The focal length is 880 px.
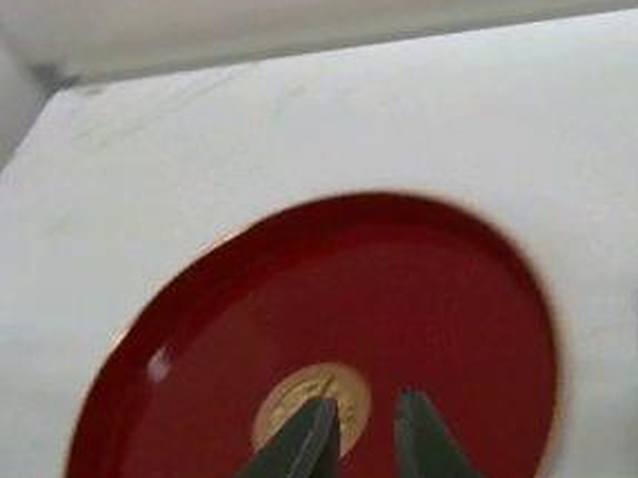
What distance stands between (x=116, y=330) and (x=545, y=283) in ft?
1.022

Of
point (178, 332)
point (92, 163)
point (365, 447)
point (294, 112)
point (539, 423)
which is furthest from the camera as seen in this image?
point (92, 163)

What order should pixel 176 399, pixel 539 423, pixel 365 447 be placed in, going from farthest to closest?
pixel 176 399, pixel 365 447, pixel 539 423

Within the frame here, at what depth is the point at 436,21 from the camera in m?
0.694

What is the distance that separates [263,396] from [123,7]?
0.465 meters

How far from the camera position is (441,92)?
0.632 meters

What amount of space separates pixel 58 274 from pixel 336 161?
23.7 cm

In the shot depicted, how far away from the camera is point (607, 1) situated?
0.621 m

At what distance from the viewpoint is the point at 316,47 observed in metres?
0.747

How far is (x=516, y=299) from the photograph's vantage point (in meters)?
0.479

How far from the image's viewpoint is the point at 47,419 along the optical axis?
59.2cm

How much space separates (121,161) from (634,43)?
0.424 metres

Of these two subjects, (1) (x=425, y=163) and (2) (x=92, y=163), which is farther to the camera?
(2) (x=92, y=163)

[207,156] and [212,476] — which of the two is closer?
[212,476]

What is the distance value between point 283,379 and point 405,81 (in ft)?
0.850

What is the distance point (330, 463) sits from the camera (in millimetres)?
131

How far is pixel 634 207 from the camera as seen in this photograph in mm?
490

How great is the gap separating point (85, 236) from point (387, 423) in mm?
347

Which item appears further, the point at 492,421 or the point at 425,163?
the point at 425,163

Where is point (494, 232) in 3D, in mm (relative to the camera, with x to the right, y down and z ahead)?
(100, -4, 492)

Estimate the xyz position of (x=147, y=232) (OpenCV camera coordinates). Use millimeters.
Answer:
(-128, -4, 677)

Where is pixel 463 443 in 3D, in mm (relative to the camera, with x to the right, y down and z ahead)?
(74, 104, 437)

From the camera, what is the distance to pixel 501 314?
1.569ft
